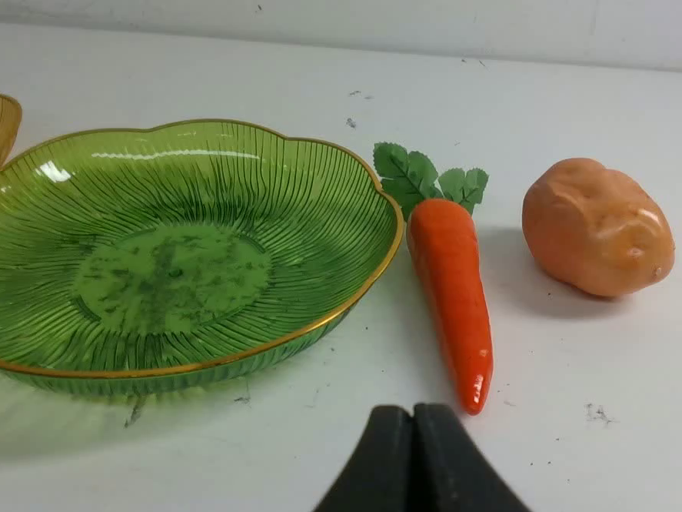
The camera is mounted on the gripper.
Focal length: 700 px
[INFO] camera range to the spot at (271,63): 70.3 centimetres.
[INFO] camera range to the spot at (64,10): 78.8 centimetres.
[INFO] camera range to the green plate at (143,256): 41.6 centimetres.
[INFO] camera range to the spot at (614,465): 28.7 centimetres.
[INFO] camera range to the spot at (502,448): 29.5 centimetres.
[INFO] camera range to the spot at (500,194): 48.7 centimetres.
